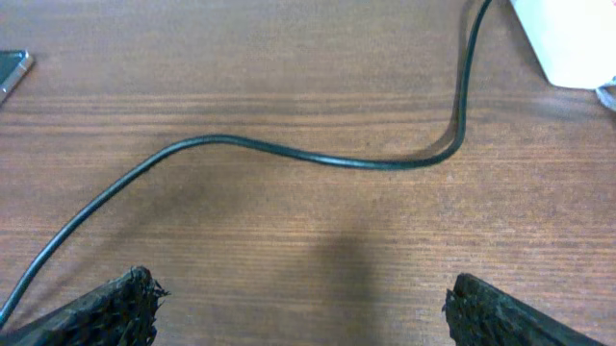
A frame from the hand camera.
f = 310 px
Input: What three-part shift, in the hand's frame, reaches the phone at pixel (15, 59)?
A: left: 0.234 m; down: 0.050 m; forward: 0.191 m
B: right: 0.234 m; down: 0.050 m; forward: 0.191 m
C: right: 0.234 m; up: 0.050 m; forward: 0.191 m
D: left: 0.234 m; up: 0.050 m; forward: 0.191 m
Output: D: left: 0.234 m; up: 0.050 m; forward: 0.191 m
